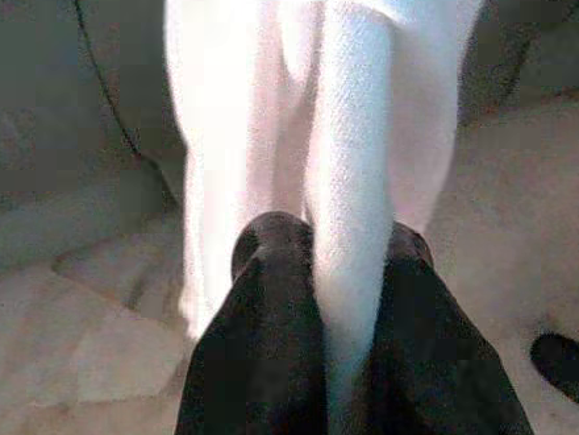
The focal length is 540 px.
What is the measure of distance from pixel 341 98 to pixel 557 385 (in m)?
0.73

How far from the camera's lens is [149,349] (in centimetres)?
74.7

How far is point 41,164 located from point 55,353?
1.162 feet

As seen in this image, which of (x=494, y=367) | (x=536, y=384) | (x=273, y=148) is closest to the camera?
(x=494, y=367)

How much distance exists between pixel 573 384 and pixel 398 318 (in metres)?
0.72

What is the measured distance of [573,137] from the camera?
34.18 inches

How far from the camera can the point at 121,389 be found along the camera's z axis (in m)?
0.72

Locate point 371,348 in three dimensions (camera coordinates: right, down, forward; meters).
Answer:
(0.010, 0.016, 0.064)

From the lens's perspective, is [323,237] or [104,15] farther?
[104,15]

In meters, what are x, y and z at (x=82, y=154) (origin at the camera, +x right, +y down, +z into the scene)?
(-0.198, -0.060, 0.507)

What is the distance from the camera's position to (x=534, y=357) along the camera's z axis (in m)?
0.69

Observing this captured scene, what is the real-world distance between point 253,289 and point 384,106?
0.03 m

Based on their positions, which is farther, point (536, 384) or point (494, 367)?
point (536, 384)

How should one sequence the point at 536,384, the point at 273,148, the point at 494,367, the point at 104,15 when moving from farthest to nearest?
the point at 536,384, the point at 104,15, the point at 273,148, the point at 494,367

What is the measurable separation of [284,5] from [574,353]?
2.411 feet

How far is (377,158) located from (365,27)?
0.051 feet

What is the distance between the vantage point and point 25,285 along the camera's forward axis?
2.611 ft

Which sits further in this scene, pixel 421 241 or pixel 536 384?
pixel 536 384

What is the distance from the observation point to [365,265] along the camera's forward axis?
6.4 centimetres

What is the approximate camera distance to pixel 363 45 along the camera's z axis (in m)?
0.06

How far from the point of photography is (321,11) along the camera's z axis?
65 millimetres

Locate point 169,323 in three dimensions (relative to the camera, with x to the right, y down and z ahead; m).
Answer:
(-0.173, 0.152, 0.765)

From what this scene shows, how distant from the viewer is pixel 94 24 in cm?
46.2
